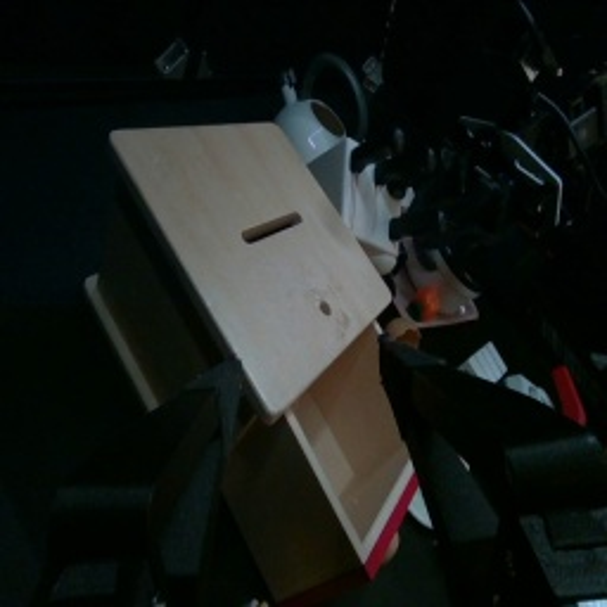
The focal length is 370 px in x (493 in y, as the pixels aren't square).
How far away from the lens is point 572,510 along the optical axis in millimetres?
72

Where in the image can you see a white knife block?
(333,148)

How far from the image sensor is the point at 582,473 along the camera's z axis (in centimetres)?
7.2

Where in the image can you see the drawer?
(333, 475)

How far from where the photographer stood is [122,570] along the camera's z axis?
0.223 ft

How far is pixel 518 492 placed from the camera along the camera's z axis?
0.234 feet

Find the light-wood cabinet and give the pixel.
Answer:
(240, 238)

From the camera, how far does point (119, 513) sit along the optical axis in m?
0.069

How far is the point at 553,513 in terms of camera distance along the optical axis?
0.072 m
